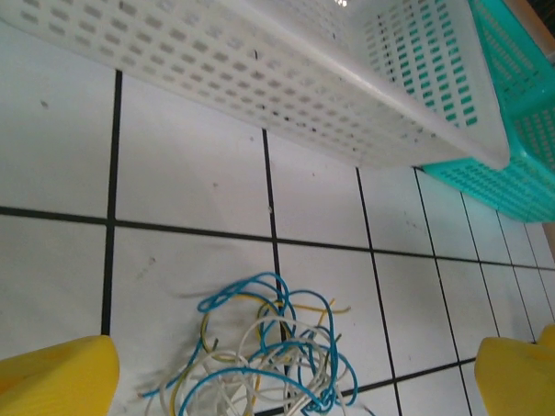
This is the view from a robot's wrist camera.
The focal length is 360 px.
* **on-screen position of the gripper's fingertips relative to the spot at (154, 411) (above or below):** above
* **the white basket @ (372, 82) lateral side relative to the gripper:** right
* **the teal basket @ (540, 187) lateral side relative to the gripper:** right
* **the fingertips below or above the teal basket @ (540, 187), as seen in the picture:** below
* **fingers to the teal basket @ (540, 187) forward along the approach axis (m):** 0.30
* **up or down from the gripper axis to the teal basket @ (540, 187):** down
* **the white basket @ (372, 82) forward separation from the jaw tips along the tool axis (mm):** 106
